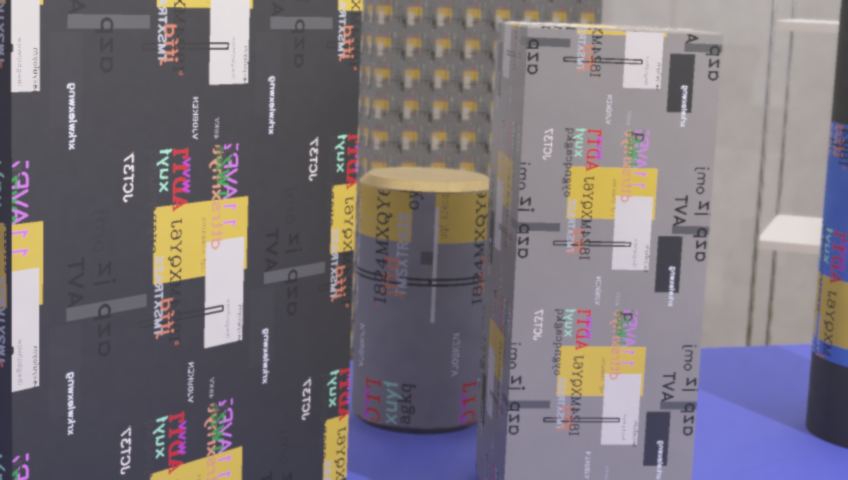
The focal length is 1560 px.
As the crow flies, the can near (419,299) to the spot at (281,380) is five inches.
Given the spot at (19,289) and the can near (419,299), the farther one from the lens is the can near (419,299).
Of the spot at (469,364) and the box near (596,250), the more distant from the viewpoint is the spot at (469,364).
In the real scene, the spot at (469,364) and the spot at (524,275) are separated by six inches, point to point.
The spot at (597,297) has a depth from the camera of twenty-four inches.
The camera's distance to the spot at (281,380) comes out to twenty-four inches.
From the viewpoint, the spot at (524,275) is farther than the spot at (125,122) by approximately three inches.
